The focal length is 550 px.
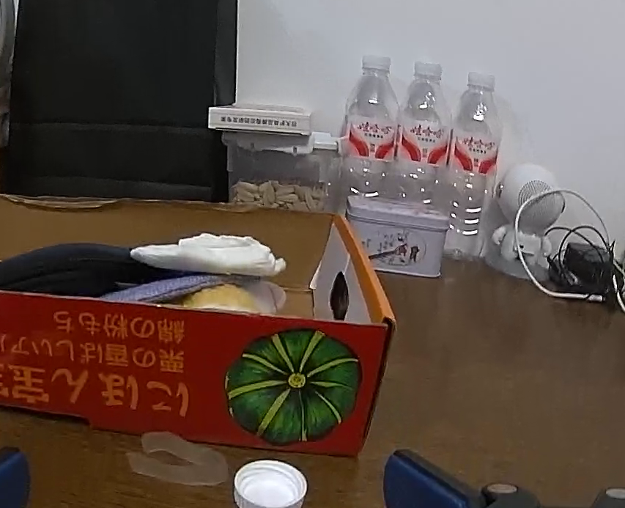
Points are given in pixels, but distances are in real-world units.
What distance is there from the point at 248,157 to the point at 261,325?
0.35 meters

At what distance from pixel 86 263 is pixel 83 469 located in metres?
0.10

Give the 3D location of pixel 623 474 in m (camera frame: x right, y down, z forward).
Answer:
(0.183, 0.114, 0.256)

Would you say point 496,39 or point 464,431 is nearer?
point 464,431

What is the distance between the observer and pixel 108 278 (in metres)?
0.26

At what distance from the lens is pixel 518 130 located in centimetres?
65.1

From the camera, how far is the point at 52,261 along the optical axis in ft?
0.81

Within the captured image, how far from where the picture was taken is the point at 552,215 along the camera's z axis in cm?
60.9

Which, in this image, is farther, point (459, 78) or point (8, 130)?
point (459, 78)

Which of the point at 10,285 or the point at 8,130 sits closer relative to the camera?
the point at 10,285

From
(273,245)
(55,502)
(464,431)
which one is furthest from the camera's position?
(273,245)

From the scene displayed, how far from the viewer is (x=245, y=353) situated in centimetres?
22.8

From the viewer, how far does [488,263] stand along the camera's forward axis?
654mm

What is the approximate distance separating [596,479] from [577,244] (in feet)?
1.46

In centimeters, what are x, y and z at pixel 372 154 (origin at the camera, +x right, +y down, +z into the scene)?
(7.0, -11.3, 61.4)

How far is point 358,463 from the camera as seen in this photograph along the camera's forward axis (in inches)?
9.69

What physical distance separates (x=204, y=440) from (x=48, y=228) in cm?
28.4

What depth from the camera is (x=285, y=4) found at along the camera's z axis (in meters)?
0.62

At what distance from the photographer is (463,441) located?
275mm

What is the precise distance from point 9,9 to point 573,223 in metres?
0.69

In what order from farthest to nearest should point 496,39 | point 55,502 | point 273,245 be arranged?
point 496,39, point 273,245, point 55,502

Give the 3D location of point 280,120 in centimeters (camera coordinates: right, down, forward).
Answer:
(-2.8, -12.7, 50.9)

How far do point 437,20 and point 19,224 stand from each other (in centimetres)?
52.6
